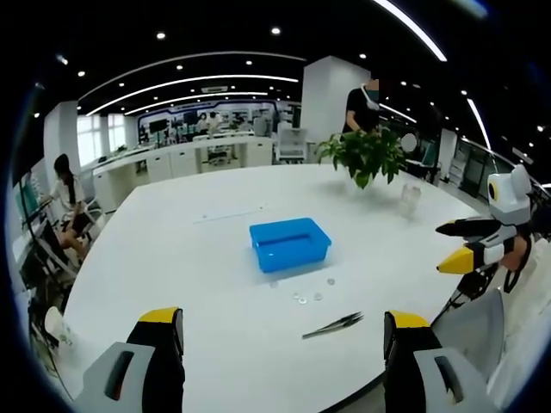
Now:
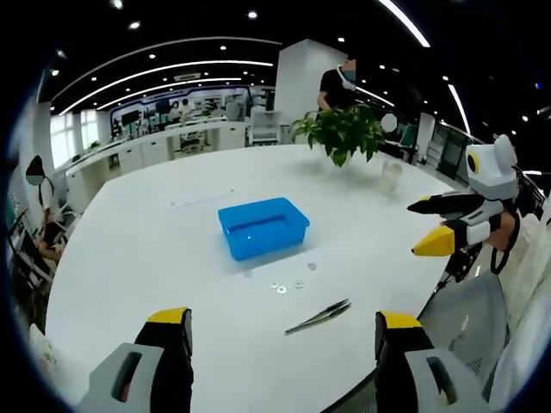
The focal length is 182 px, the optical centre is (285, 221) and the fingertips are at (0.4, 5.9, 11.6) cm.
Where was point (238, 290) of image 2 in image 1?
[262, 299]
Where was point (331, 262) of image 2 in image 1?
[349, 279]
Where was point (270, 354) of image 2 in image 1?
[287, 355]
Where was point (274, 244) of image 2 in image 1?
[298, 260]
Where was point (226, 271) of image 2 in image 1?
[253, 281]
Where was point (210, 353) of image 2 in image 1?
[231, 352]
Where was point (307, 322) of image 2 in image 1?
[323, 329]
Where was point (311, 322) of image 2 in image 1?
[326, 330]
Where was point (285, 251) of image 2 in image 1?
[307, 267]
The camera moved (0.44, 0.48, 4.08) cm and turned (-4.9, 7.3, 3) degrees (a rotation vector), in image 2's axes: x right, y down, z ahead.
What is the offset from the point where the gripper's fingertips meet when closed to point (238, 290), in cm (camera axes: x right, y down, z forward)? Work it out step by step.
In image 1: (262, 299)
Lens distortion: small
With the camera's turn undone = (262, 299) rotated by (4.9, -7.3, -3) degrees = (243, 284)
Shift in y = 284 - 290 = -6 px, too small to triangulate
Estimated depth ≈ 28.8 cm
Right of the camera ≈ -7.9 cm
Down from the camera ≈ 11.7 cm
Offset = (right, down, depth) - fingertips = (-7.9, 11.7, 28.8) - (0.4, 5.9, 11.6) = (-8.3, 5.8, 17.2) cm
Would the fingertips close on that exact spot? no
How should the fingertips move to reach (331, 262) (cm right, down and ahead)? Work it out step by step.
In image 1: (349, 279)
Lens distortion: small
With the camera's turn undone = (349, 279) rotated by (4.9, -7.3, -3) degrees = (325, 258)
Shift in x = 325 - 331 = -6 px, too small to triangulate
Estimated depth ≈ 35.5 cm
Right of the camera ≈ 9.3 cm
Down from the camera ≈ 8.3 cm
Offset = (right, down, depth) - fingertips = (9.3, 8.3, 35.5) - (0.4, 5.9, 11.6) = (8.9, 2.4, 23.9) cm
Would the fingertips close on that exact spot? no
